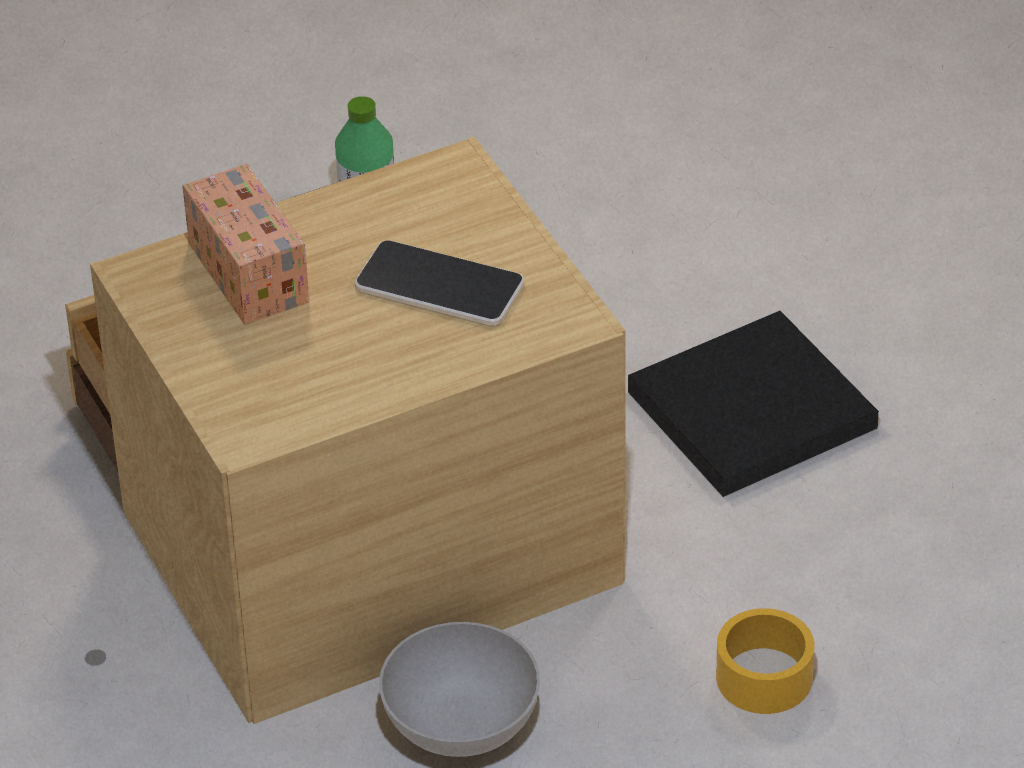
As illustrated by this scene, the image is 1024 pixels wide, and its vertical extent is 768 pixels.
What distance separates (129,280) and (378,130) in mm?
542

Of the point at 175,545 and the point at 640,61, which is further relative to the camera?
the point at 640,61

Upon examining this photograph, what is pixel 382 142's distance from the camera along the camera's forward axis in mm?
3832

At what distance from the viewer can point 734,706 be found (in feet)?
11.169

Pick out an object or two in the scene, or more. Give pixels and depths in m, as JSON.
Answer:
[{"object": "coin", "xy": [95, 657], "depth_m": 3.465}]

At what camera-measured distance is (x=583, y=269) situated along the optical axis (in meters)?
3.867

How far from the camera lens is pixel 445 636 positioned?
11.204ft

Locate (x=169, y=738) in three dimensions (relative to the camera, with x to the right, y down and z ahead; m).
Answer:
(-0.326, 0.337, 3.390)

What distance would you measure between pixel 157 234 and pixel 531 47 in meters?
0.525

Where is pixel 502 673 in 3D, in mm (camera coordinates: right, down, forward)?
(-9, 277, 3412)

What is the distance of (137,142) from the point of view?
404.1cm

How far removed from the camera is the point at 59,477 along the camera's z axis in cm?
365.0

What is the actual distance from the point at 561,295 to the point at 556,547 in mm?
263

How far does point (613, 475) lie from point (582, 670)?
193 millimetres

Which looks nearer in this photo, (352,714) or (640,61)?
(352,714)

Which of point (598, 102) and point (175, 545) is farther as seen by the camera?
point (598, 102)

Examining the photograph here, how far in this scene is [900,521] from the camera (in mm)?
3579

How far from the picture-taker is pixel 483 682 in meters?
3.419
